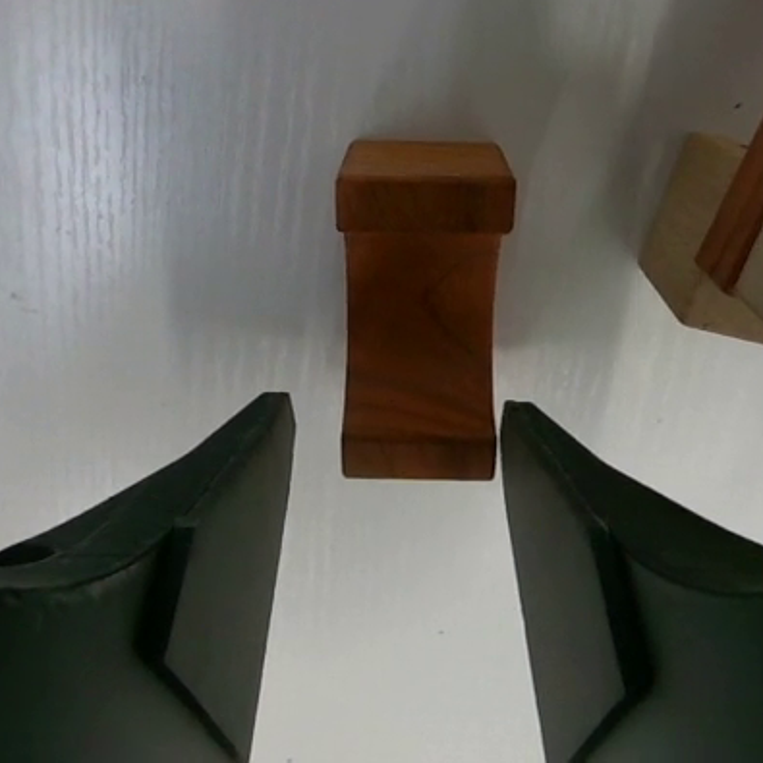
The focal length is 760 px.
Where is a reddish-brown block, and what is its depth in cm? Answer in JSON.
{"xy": [420, 310], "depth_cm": 15.1}
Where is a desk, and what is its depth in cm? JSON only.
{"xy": [62, 126], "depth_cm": 14.9}
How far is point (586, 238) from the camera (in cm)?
15.7
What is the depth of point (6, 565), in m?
0.071
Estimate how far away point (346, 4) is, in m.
0.139
